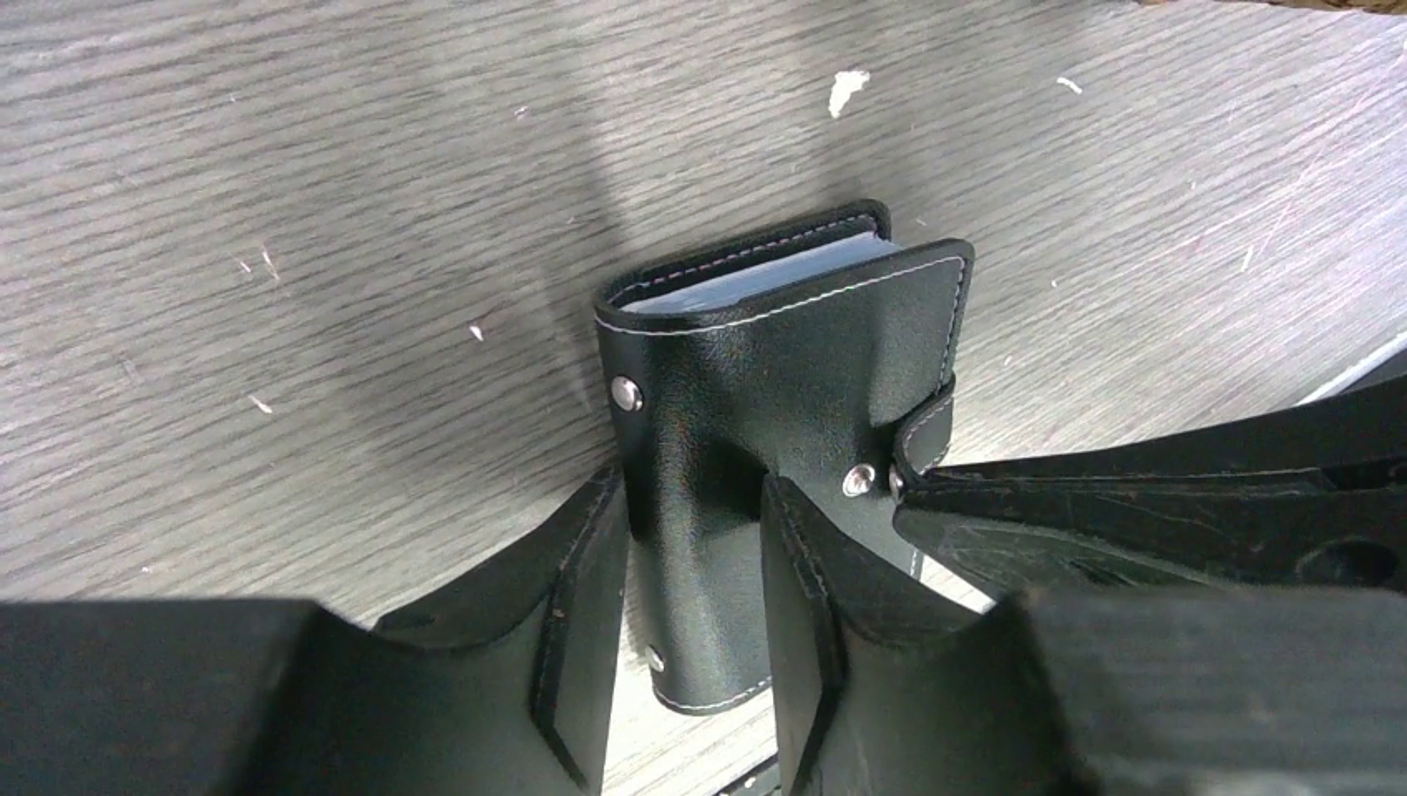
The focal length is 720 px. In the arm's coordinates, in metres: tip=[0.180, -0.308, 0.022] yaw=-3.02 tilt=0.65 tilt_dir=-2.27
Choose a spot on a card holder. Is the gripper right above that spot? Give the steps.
Card holder: pixel (778, 339)
Spot straight below the gripper: (688, 488)
Offset right in the picture ≈ 0.012 m
Offset up in the picture ≈ 0.036 m
Picture right, in the arm's axes = (cos(yaw), sin(yaw)) = (cos(-3.02), sin(-3.02)) = (-0.993, -0.121)
Picture up, in the arm's axes = (-sin(yaw), cos(yaw)) = (0.121, -0.993)
Move = offset right × picture right + offset up × picture up = 0.012 × (-0.993, -0.121) + 0.036 × (0.121, -0.993) = (-0.008, -0.037) m
Target = tip + move = (0.180, -0.308) + (-0.008, -0.037) = (0.172, -0.345) m
Distance to move = √((-0.008)² + (-0.037)²) = 0.038 m
Lined up (within 0.02 m)? 0.038 ≥ 0.02, so no
